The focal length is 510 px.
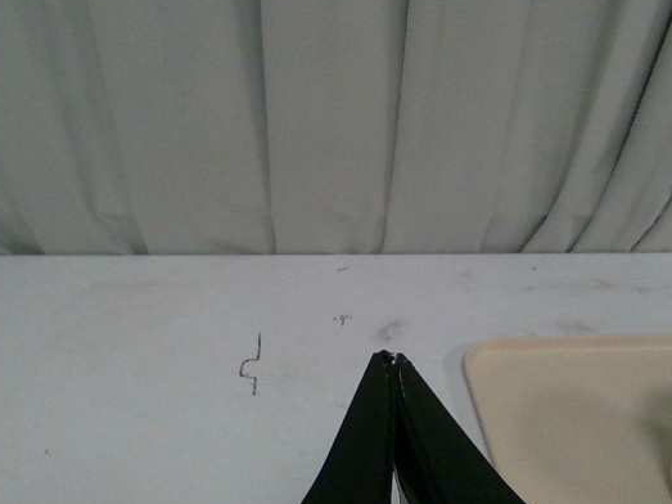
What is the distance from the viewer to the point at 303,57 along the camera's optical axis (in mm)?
427

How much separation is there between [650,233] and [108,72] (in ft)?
1.880

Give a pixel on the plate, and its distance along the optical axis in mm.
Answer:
(564, 401), 408 mm

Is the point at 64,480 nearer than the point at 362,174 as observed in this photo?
Yes

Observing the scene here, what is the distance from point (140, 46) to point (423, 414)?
43.0 centimetres

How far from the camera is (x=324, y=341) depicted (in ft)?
1.521

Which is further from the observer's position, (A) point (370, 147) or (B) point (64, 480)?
(A) point (370, 147)

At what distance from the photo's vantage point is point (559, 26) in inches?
16.89

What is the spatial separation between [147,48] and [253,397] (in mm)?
300

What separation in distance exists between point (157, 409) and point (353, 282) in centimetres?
22.7

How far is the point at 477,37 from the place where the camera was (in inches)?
16.64

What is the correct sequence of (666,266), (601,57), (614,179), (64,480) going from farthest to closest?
(666,266), (614,179), (601,57), (64,480)

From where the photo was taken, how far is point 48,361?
44.2 centimetres

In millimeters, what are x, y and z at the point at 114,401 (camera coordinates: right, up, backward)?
(-175, -119, -406)

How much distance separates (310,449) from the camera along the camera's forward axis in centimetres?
37.1

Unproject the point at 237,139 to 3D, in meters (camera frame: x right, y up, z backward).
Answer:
(-0.093, 0.105, -0.478)

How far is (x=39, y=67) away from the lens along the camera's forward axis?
0.429m

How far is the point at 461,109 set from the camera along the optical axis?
46.1cm
